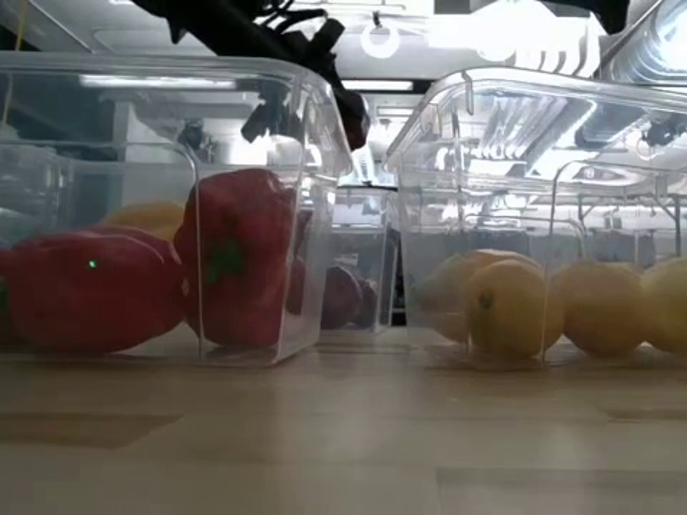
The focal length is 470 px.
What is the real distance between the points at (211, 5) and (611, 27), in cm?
43.3
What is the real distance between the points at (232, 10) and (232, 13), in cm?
0.4
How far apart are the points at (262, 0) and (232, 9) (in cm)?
4.3
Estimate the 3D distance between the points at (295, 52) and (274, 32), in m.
0.032
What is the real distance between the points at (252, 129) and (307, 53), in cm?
12.7
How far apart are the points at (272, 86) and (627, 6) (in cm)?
39.8
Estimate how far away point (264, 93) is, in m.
0.544
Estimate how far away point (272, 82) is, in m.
0.532
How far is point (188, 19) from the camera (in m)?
0.489
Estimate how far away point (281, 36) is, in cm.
54.7
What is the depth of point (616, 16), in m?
0.505
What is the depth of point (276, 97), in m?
0.571
